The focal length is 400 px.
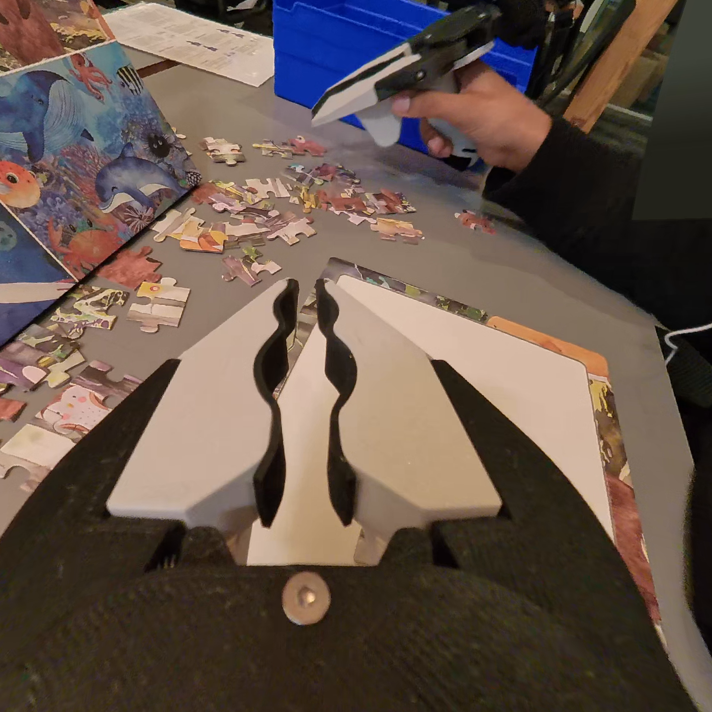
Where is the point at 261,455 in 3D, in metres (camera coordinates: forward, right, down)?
(0.073, -0.018, 0.018)

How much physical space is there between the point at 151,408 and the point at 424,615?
0.198 ft

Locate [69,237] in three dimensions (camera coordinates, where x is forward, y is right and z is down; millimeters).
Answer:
(223, -178, -74)

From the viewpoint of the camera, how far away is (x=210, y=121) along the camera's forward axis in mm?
400

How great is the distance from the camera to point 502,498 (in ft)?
0.234

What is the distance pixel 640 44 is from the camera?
2.116m

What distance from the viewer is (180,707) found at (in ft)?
0.141

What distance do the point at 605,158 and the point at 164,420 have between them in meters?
0.404

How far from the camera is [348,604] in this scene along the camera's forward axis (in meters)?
0.053

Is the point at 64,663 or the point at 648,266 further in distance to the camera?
the point at 648,266

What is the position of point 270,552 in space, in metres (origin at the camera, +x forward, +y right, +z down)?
(0.179, -0.039, 0.084)

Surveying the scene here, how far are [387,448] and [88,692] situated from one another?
5.2 cm

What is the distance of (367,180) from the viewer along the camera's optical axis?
0.400 metres

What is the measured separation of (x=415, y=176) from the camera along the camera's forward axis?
1.413 feet

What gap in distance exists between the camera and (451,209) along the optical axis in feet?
1.321

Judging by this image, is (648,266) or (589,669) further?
(648,266)

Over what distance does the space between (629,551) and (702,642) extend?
0.039 meters

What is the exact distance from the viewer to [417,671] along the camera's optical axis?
4.8 centimetres

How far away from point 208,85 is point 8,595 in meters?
0.564

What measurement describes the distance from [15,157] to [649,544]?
40.3cm
